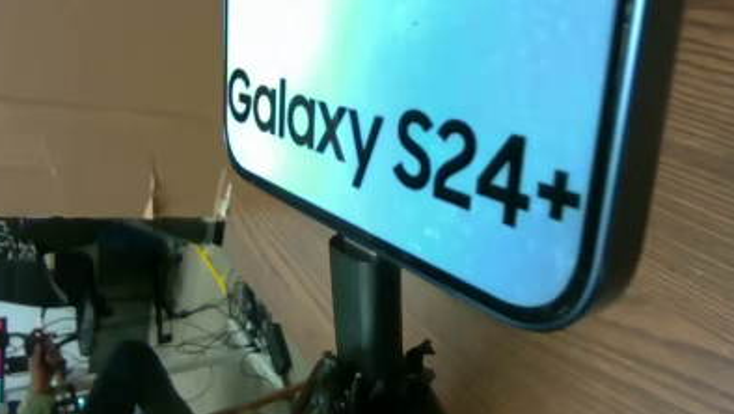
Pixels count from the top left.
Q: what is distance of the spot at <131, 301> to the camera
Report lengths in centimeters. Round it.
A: Approx. 364 cm.
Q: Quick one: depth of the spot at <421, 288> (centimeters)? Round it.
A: Approx. 53 cm.
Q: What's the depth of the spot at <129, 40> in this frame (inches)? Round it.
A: Approx. 30 in.
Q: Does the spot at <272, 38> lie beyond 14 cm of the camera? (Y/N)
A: N.
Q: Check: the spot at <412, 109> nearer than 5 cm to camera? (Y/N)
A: N.
